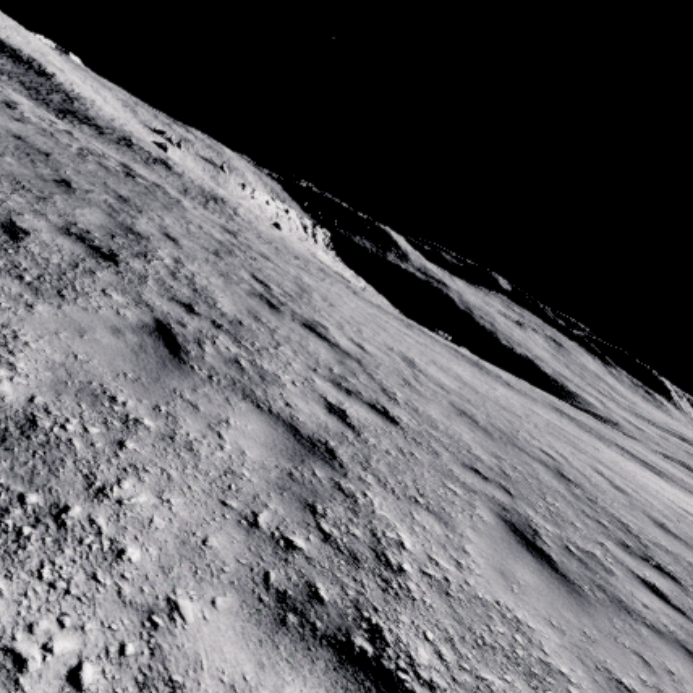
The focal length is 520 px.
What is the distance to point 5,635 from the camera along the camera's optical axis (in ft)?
6.34

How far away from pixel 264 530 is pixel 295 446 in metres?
1.29

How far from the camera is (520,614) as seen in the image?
393cm

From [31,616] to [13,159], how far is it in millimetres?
9116

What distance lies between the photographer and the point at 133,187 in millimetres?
13142

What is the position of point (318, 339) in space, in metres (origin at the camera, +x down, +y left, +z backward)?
(-0.14, 0.46, -8.59)

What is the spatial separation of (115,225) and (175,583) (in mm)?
7197

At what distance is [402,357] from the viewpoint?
11.4 m

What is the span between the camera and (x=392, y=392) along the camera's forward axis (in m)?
7.96

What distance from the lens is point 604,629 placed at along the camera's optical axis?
441cm

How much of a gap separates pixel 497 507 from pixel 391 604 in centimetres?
288

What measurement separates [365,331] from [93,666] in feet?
33.4

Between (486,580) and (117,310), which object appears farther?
(117,310)

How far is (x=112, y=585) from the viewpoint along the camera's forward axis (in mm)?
2361

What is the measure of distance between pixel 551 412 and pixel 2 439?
48.5m

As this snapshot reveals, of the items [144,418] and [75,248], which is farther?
[75,248]

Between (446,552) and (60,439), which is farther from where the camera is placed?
(446,552)

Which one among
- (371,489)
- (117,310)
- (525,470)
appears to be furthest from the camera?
(525,470)

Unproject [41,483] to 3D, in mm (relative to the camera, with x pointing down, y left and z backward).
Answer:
(670, 1511, -2682)

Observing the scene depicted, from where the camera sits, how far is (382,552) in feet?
12.2

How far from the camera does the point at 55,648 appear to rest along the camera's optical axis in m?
1.98

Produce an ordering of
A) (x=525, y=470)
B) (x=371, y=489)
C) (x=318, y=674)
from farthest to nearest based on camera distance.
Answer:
(x=525, y=470) > (x=371, y=489) > (x=318, y=674)

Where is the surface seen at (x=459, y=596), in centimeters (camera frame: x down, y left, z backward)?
(173, -79, -372)
